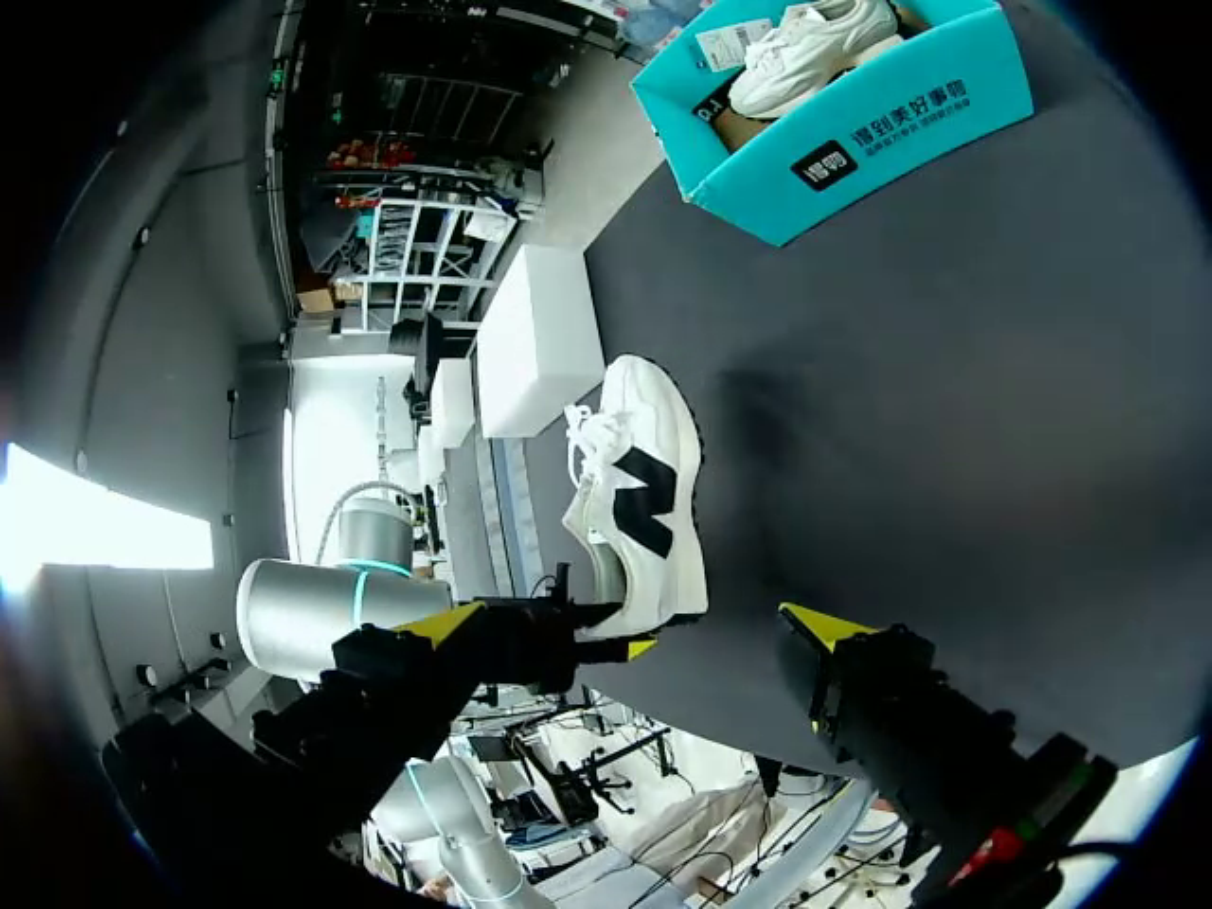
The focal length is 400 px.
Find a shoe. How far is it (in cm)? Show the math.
Location: (637, 445)
Edge pixels: (626, 357), (639, 633)
Size in the image = √((639 - 626)² + (633 - 357)²) = 276 px
Real size ≈ 28.1 cm
Depth = focal length × real size / size in the image = 400 × 28.1 / 276 = 40.7 cm
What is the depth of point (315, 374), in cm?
362.2
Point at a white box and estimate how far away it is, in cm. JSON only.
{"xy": [540, 360], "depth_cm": 64.7}
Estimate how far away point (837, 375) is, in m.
0.375
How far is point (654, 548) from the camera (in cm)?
35.8
